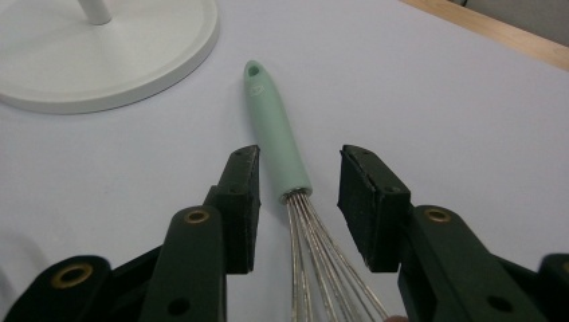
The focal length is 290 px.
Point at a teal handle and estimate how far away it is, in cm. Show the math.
Location: (275, 137)
Edges: (257, 135), (288, 124)
Size in pixels = sqrt((288 - 257)^2 + (135 - 124)^2) = 33 px
Actual size ≈ 2.2 cm
Depth = focal length * actual size / size in pixels = 290 * 2.2 / 33 = 19.3 cm
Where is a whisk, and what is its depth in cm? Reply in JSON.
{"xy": [350, 303], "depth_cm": 13.8}
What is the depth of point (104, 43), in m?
0.24
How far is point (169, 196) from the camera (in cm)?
18.1
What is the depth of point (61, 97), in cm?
20.9
